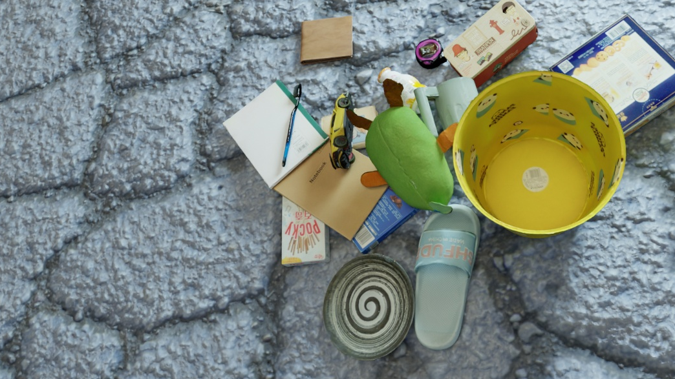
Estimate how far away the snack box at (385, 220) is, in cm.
108.4
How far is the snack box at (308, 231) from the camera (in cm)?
111.2
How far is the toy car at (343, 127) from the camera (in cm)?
110.2
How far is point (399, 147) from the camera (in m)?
0.976
